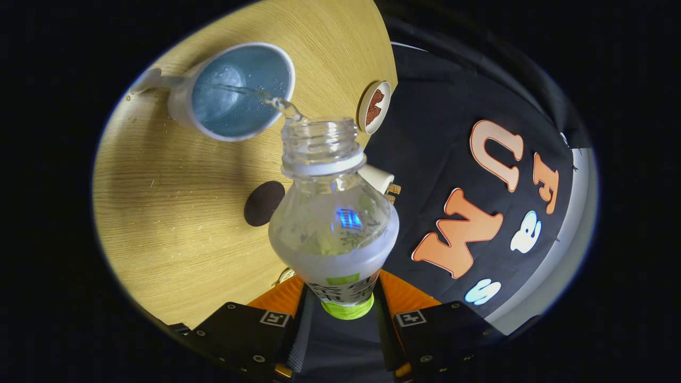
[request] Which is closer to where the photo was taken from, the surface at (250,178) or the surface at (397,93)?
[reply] the surface at (250,178)
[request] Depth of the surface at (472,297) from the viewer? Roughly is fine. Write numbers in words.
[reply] twenty inches
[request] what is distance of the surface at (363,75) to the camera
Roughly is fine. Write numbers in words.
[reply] fifteen inches
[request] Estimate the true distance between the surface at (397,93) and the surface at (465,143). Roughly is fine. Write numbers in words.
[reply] sixteen inches
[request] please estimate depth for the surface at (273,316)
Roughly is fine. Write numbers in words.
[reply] three inches
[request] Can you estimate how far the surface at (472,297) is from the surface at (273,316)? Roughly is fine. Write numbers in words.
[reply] thirty-six inches
